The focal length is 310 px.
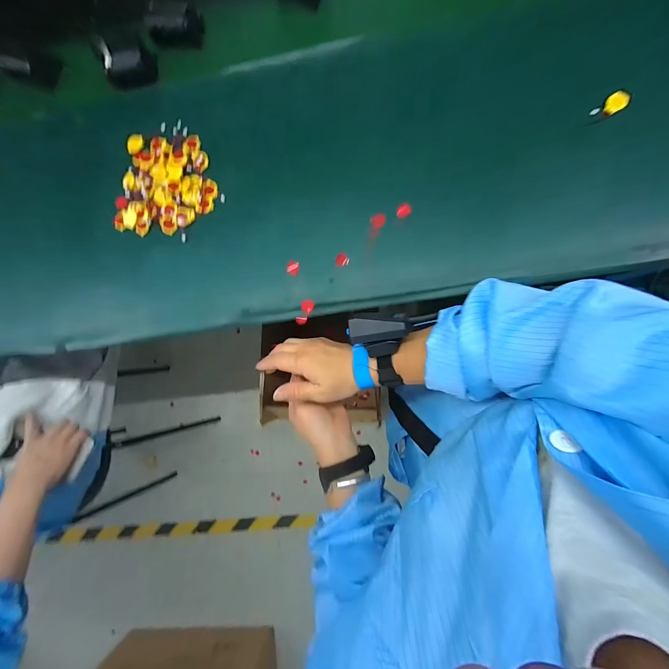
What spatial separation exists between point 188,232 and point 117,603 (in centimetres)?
180.0

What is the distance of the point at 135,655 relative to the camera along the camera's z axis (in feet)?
3.742

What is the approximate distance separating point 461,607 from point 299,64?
56.9 cm

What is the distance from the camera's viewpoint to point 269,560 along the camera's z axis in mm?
1087

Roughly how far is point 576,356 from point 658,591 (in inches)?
5.09

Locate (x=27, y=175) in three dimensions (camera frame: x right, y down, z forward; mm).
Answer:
(-449, -232, 452)

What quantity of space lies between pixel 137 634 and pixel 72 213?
1.509 meters

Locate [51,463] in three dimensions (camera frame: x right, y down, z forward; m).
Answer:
(-0.482, 0.219, 0.530)

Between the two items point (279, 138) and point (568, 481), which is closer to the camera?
point (568, 481)

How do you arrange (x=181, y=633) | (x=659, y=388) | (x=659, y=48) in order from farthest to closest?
(x=181, y=633)
(x=659, y=48)
(x=659, y=388)

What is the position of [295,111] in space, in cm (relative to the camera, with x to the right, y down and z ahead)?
(-5.2, -29.9, 41.3)

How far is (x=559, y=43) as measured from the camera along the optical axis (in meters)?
0.361

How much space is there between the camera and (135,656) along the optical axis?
1139mm

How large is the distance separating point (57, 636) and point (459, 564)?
6.395 ft

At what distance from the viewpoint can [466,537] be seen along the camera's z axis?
222 millimetres

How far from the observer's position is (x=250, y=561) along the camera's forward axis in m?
1.100

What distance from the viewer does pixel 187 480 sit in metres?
1.160

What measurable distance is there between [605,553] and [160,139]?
2.014ft

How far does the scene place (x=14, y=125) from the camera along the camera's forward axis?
0.472 metres

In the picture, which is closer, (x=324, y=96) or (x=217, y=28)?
(x=324, y=96)

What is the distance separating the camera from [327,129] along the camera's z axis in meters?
0.414

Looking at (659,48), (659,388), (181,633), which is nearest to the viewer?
(659,388)
